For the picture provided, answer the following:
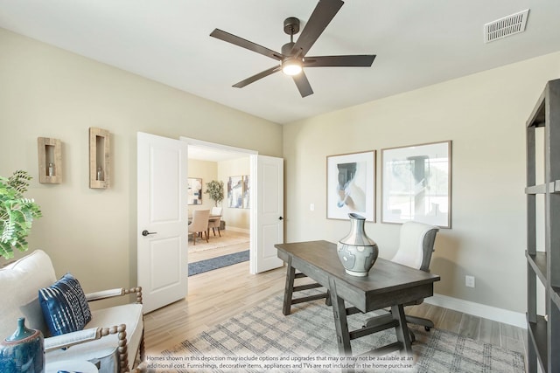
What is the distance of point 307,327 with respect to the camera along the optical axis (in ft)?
7.84

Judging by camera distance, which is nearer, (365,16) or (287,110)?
(365,16)

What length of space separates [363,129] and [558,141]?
2597 mm

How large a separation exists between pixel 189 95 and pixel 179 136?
582 millimetres

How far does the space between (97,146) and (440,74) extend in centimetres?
374

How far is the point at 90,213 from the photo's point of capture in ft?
7.82

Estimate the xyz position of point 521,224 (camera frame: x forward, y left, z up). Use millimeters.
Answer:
(2398, -2401, -382)

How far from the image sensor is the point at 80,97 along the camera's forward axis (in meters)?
2.34

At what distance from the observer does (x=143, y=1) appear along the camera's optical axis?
1671mm

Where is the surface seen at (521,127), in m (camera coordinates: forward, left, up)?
(2.40, -2.41, 0.59)

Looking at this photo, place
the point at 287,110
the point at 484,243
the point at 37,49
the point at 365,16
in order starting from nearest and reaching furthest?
the point at 365,16, the point at 37,49, the point at 484,243, the point at 287,110

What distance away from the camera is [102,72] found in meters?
2.48

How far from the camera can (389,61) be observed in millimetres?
2412

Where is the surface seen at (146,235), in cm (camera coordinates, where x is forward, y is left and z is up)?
(267, 147, -54)

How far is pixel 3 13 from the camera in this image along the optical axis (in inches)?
70.7

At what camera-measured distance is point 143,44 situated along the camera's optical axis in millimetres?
2156

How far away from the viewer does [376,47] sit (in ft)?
7.14

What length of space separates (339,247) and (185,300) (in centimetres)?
222

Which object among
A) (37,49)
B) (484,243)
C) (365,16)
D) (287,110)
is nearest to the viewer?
(365,16)

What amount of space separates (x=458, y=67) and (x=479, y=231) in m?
1.76

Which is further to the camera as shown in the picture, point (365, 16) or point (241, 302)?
point (241, 302)

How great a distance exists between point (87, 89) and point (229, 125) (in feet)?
5.72
